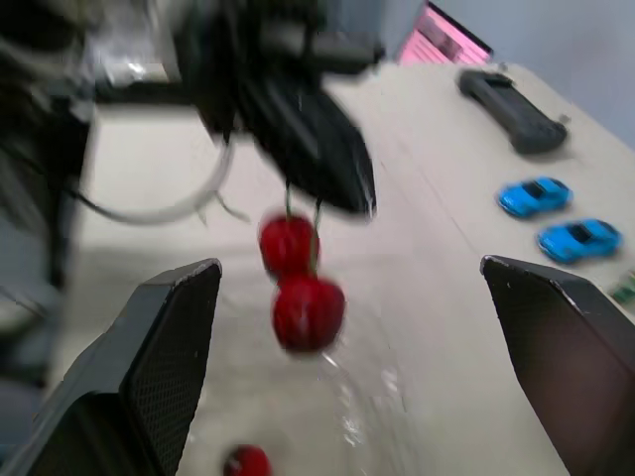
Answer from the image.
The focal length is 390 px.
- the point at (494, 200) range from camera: 47.8 centimetres
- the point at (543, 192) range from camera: 46.2 centimetres
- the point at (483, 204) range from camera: 46.9 centimetres
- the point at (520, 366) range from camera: 8.5 centimetres
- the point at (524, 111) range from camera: 57.9 centimetres
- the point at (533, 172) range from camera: 53.7 centimetres
